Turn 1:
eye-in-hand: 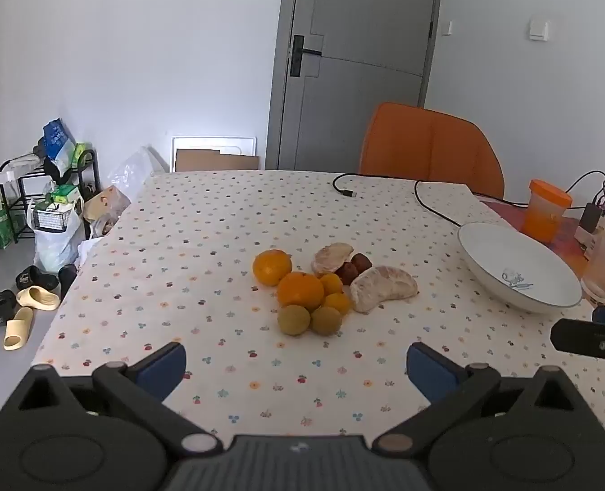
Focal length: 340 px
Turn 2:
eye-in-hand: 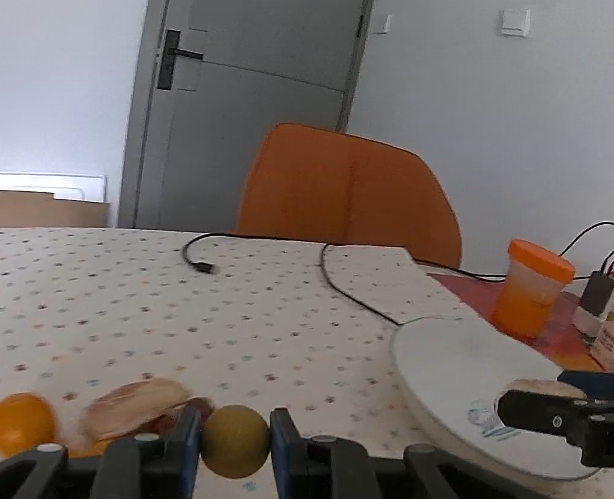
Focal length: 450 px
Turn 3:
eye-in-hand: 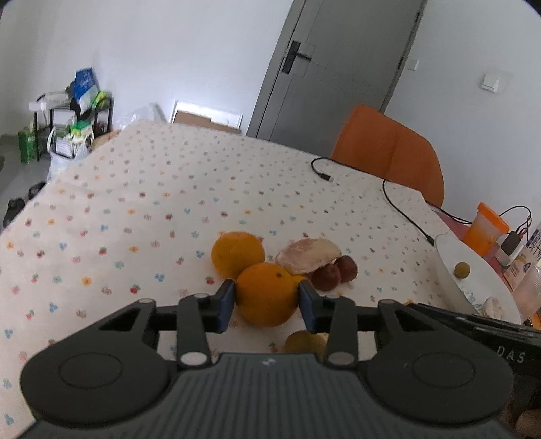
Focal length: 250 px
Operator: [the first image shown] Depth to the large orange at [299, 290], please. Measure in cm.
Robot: 29.6 centimetres.
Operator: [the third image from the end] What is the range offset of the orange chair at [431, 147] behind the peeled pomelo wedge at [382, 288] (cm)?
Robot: 56.6 centimetres.
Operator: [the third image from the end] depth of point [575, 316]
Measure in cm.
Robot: 34.7 centimetres.
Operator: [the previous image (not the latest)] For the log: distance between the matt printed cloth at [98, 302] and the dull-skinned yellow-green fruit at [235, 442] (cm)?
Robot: 27.1 centimetres.
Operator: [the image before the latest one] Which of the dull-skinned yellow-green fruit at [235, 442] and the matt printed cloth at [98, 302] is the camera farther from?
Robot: The matt printed cloth.
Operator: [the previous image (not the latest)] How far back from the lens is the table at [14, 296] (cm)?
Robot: 32.1 centimetres.
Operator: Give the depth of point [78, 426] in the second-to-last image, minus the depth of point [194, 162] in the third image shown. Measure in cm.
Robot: -13.0 centimetres.
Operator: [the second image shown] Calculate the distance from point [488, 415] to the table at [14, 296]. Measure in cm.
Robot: 41.1 centimetres.
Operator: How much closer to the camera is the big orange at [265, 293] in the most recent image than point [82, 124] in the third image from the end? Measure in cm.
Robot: 137.6 centimetres.
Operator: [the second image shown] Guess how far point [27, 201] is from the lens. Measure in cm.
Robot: 140.3 centimetres.
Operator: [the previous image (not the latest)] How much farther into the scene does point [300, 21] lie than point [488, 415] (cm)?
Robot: 131.1 centimetres.
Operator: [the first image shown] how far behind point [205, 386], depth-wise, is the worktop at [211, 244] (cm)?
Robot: 17.1 centimetres.
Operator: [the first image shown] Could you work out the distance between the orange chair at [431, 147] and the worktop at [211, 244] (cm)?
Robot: 76.1 centimetres.
